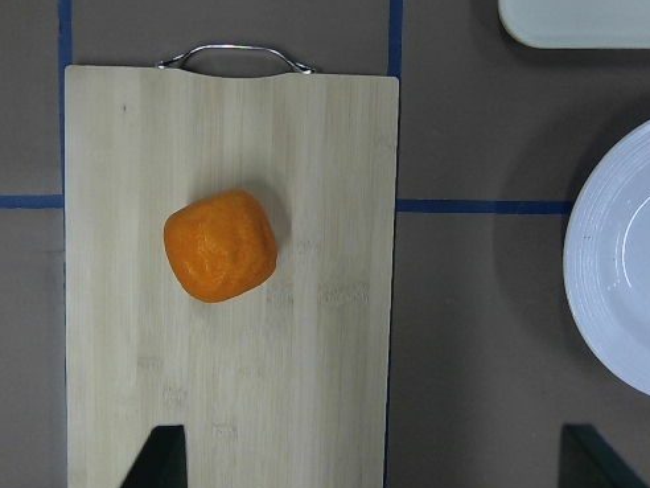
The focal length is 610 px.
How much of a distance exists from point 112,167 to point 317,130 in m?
0.154

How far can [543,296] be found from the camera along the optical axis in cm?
48.2

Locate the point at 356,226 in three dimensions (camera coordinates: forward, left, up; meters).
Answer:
(0.461, -0.023, 0.013)

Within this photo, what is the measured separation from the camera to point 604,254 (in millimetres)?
456

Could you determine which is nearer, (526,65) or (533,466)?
(526,65)

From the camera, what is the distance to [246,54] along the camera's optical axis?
451 millimetres

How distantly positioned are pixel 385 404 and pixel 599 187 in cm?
22.6

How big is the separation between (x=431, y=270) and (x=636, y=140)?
172 millimetres

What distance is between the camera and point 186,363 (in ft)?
1.539

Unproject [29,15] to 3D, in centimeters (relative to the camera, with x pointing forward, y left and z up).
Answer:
(44.4, 21.8, 16.9)

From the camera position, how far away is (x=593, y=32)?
1.486ft

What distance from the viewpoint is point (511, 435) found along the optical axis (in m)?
0.494

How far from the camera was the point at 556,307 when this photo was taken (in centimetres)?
48.3

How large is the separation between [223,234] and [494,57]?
24.4 cm

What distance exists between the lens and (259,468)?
48.0cm

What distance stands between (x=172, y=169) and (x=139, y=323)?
11.9cm

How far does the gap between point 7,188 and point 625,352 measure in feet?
1.566

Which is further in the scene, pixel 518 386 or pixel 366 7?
pixel 518 386

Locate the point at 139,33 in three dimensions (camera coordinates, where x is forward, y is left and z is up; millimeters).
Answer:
(448, 137, 156)

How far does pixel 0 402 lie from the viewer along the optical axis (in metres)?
0.481
